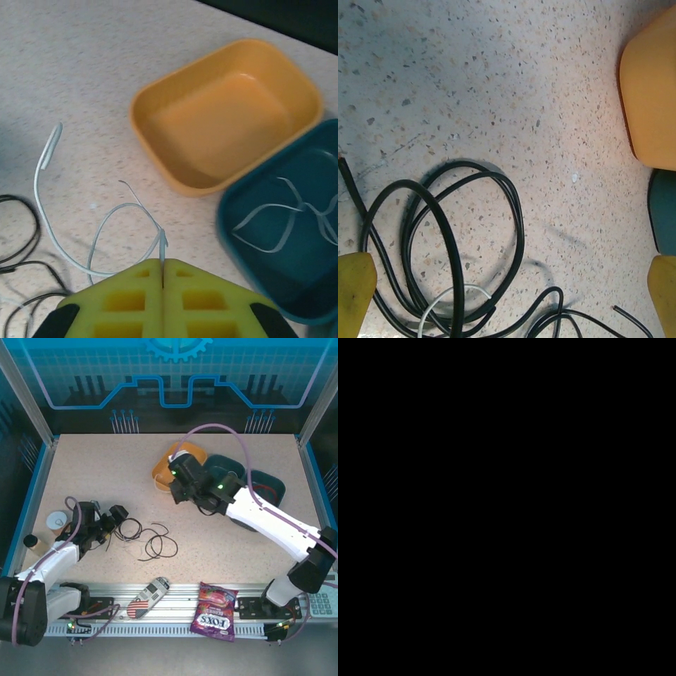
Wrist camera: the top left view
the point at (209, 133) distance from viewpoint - 40.8 centimetres.
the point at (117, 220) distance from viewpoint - 35.4 centimetres.
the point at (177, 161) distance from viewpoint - 38.6 centimetres.
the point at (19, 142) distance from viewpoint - 38.1 centimetres.
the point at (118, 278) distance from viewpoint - 7.5 centimetres.
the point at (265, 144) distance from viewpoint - 40.9 centimetres.
